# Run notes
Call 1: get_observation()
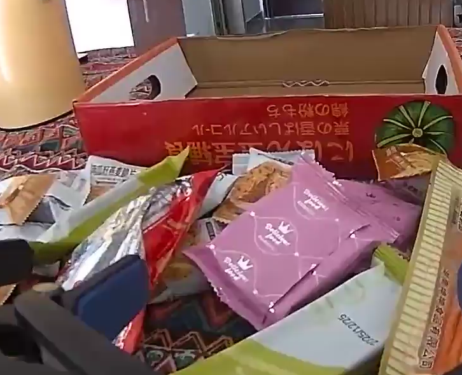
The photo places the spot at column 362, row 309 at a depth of 20.9 centimeters.
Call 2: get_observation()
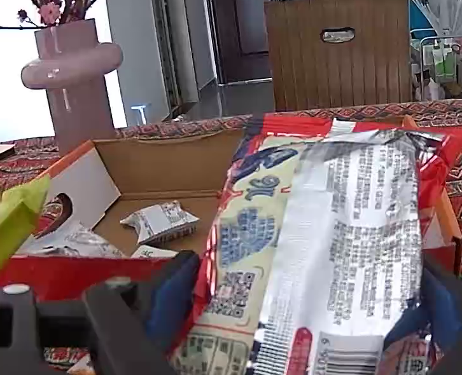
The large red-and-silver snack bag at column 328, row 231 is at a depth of 12.6 centimeters.
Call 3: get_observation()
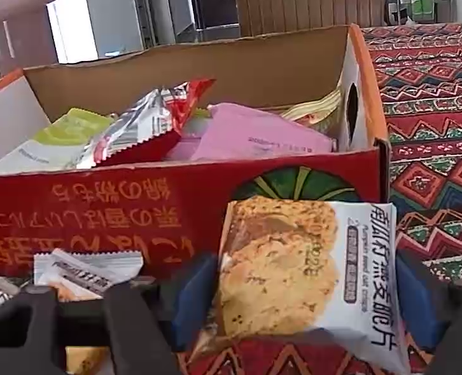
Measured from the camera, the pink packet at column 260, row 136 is 22.8 centimeters away.
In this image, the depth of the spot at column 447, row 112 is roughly 34.8 centimeters.
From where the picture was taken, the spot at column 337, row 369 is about 16.9 centimeters away.
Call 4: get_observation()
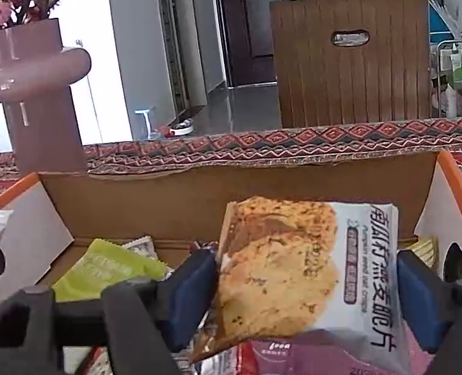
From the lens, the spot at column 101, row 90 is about 284.2 centimeters away.
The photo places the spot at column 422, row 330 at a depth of 9.4 centimeters.
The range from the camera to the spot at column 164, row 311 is 9.3 centimeters.
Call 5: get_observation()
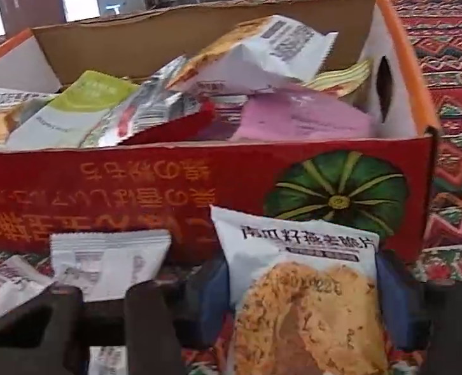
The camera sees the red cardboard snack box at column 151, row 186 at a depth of 19.7 centimeters.
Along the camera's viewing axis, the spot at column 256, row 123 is 20.2 centimeters out.
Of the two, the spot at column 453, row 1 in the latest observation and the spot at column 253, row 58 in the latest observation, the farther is the spot at column 453, row 1 in the latest observation.
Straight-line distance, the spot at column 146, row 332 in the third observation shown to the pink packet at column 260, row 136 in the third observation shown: 16.1 centimeters.
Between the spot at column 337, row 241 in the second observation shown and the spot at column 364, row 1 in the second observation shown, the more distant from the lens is the spot at column 364, row 1 in the second observation shown.
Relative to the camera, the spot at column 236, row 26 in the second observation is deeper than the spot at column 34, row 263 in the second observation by 447.6 centimeters.
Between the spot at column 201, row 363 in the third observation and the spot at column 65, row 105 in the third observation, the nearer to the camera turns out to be the spot at column 201, row 363 in the third observation.
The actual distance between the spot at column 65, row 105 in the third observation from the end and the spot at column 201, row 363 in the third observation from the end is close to 33.7 centimeters.
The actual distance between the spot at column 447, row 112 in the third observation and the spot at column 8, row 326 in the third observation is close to 35.3 centimeters.
